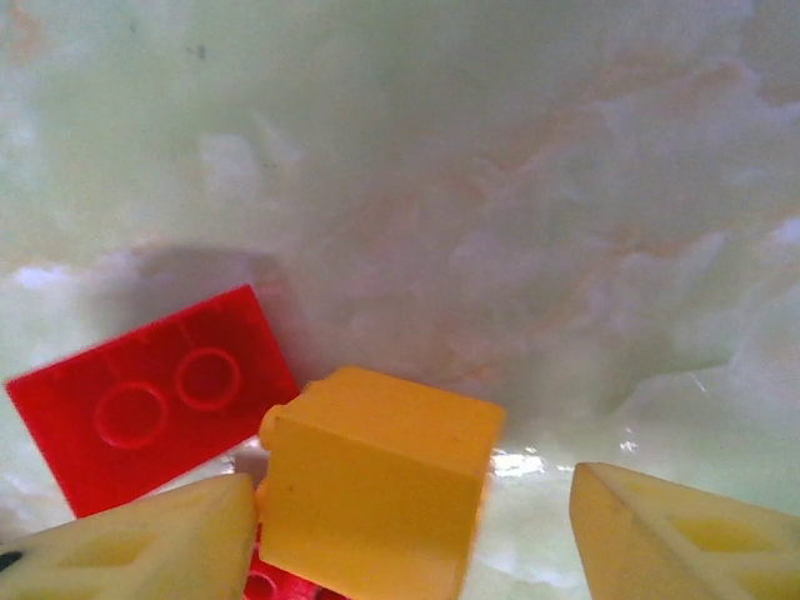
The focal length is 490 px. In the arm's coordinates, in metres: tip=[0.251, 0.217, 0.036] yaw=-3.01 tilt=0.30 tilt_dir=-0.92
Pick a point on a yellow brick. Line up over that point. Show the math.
Yellow brick: pixel (376, 488)
Going straight down, the gripper lands at: (412, 491)
Offset right in the picture ≈ -0.004 m
Offset up in the picture ≈ 0.006 m
Picture right, in the arm's axes = (cos(yaw), sin(yaw)) = (cos(-3.01), sin(-3.01)) = (-0.991, -0.131)
Picture up, in the arm's axes = (-sin(yaw), cos(yaw)) = (0.131, -0.991)
Move = offset right × picture right + offset up × picture up = -0.004 × (-0.991, -0.131) + 0.006 × (0.131, -0.991) = (0.005, -0.005) m
New position = tip + move = (0.251, 0.217) + (0.005, -0.005) = (0.256, 0.212) m
Distance to move = √(0.005² + (-0.005)²) = 0.007 m
Lined up before moving (within 0.02 m)? 0.007 < 0.02, so yes
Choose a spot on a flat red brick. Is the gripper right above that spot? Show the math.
Flat red brick: pixel (150, 406)
Going straight down, the gripper lands at: (412, 491)
Offset right in the picture ≈ -0.054 m
Offset up in the picture ≈ 0.014 m
Picture right, in the arm's axes = (cos(yaw), sin(yaw)) = (cos(-3.01), sin(-3.01)) = (-0.991, -0.131)
Picture up, in the arm's axes = (-sin(yaw), cos(yaw)) = (0.131, -0.991)
Move = offset right × picture right + offset up × picture up = -0.054 × (-0.991, -0.131) + 0.014 × (0.131, -0.991) = (0.055, -0.007) m
New position = tip + move = (0.251, 0.217) + (0.055, -0.007) = (0.306, 0.210) m
Distance to move = √(0.055² + (-0.007)²) = 0.055 m
Lined up (within 0.02 m)? 0.055 ≥ 0.02, so no
